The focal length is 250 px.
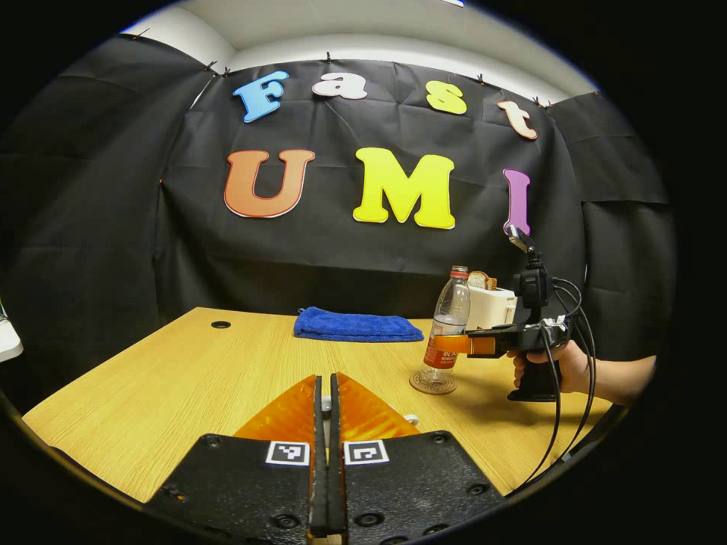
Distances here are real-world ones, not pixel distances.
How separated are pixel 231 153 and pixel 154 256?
49.5 centimetres

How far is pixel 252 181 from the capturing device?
0.663m

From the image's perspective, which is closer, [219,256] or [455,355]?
[455,355]

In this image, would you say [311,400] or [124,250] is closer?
[311,400]

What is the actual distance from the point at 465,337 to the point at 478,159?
29.81 inches

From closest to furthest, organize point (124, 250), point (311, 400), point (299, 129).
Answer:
point (311, 400) → point (124, 250) → point (299, 129)

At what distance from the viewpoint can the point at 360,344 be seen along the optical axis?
0.528 m

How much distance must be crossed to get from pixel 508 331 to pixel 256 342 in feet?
1.539

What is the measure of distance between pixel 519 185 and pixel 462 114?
38.7 cm

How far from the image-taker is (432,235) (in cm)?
72.8

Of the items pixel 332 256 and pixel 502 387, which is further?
pixel 332 256

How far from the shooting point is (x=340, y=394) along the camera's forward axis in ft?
0.388

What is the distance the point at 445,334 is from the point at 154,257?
0.869 metres

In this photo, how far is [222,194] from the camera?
643 millimetres

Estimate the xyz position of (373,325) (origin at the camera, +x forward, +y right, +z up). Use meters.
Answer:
(0.600, 0.028, -0.155)

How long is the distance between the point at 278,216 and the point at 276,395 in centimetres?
57.4

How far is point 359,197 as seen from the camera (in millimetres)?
703

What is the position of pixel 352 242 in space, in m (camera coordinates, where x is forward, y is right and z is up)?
(0.705, -0.031, 0.101)

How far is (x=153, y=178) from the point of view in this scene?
51.4cm

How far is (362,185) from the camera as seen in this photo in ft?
2.299

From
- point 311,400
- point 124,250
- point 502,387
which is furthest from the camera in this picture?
point 124,250

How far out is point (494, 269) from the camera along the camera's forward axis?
0.749 m

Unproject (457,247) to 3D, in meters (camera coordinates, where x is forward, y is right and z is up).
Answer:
(0.733, 0.309, 0.090)
